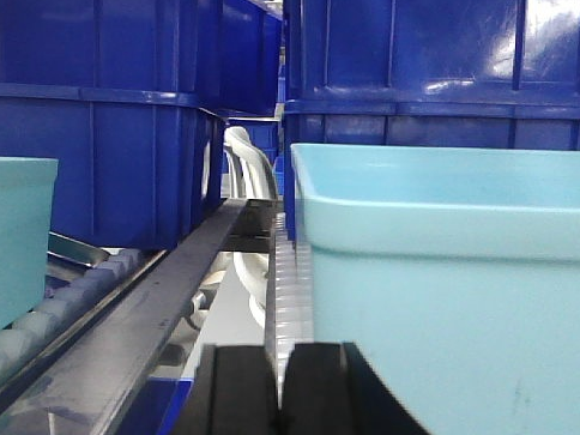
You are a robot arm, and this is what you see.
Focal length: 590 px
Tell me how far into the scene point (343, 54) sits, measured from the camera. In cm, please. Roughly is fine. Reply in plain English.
About 62 cm from the camera.
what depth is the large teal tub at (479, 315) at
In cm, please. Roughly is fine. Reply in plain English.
The large teal tub at (479, 315) sits about 23 cm away.
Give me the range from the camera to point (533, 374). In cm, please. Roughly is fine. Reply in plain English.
24 cm or so.
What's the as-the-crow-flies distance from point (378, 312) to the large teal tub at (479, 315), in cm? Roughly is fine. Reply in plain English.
About 4 cm apart.
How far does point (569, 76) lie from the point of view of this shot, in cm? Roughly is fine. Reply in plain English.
It's 61 cm away.
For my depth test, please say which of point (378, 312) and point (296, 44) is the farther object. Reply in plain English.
That's point (296, 44).
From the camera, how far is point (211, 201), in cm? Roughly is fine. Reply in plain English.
That's 84 cm.
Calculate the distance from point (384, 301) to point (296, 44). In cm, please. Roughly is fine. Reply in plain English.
46 cm or so.
